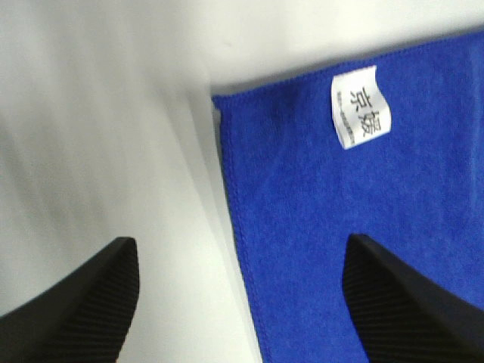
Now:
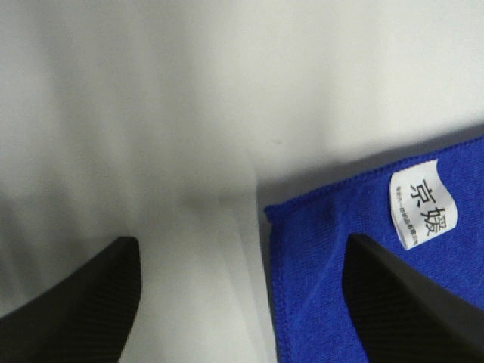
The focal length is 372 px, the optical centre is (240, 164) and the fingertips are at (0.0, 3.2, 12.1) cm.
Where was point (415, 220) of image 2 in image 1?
[352, 122]
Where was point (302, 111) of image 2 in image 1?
[251, 15]
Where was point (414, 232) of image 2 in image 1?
[351, 133]
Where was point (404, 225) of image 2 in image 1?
[343, 127]
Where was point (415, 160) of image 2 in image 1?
[353, 65]
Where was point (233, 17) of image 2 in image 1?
out of view
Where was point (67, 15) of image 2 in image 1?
out of view
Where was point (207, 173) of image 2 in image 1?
[165, 72]
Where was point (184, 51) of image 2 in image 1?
out of view
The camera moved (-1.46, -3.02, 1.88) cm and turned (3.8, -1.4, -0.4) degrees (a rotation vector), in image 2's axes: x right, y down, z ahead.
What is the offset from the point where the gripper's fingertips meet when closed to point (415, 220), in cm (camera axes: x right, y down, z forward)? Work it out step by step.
Same point in image 1: (352, 122)
Lens distortion: small
Without the rotation = (352, 122) rotated by (-3.8, 1.4, 0.4) degrees = (362, 147)
Disparity in y = 147 - 220 = -73 px
Pixels from centre = 147 - 164 = -17 px
Depth = (focal length * move down - pixels from centre * move ahead) / disparity = (372 * (-3.02) - (-17) * 1.88) / (-73) = (-1123.44 - (-31.96)) / (-73) = -1091.48 / (-73) = 15.0 cm
Right of the camera = (x - centre x) * depth / focal length = (415 - 240) * 15.0 / 372 = 7.1 cm
Down from the camera = (y - centre y) * depth / focal length = (220 - 164) * 15.0 / 372 = 2.3 cm
From the fingertips = (right, down, depth) - fingertips = (7.1, 2.3, 15.0) - (0.0, 3.2, 12.1) = (7.1, -0.9, 2.9) cm
Would closing now pinch that exact spot? no
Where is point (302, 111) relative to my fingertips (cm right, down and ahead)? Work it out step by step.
Same point in image 1: (251, 15)
Lens distortion: small
Without the rotation = (251, 15) rotated by (-3.8, 1.4, 0.4) degrees = (261, 43)
Disparity in y = 43 - 111 = -68 px
Pixels from centre = 43 - 164 = -121 px
Depth = (focal length * move down - pixels from centre * move ahead) / disparity = (372 * (-3.02) - (-121) * 1.88) / (-68) = (-1123.44 - (-227.48)) / (-68) = -895.96 / (-68) = 13.2 cm
Right of the camera = (x - centre x) * depth / focal length = (302 - 240) * 13.2 / 372 = 2.2 cm
Down from the camera = (y - centre y) * depth / focal length = (111 - 164) * 13.2 / 372 = -1.9 cm
From the fingertips = (right, down, depth) - fingertips = (2.2, -1.9, 13.2) - (0.0, 3.2, 12.1) = (2.2, -5.1, 1.1) cm
Would closing now pinch that exact spot? no
